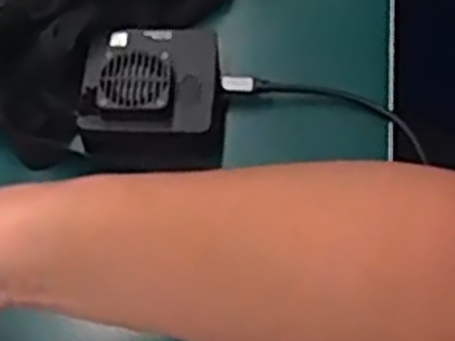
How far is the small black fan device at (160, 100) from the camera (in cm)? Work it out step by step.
Endpoints: (78, 103), (225, 103)
True size ≈ 8.6 cm
Size in pixels = 225 − 78 = 147 px
Focal length ≈ 910 px
Depth = focal length × true size / size in pixels = 910 × 8.6 / 147 = 53.2 cm
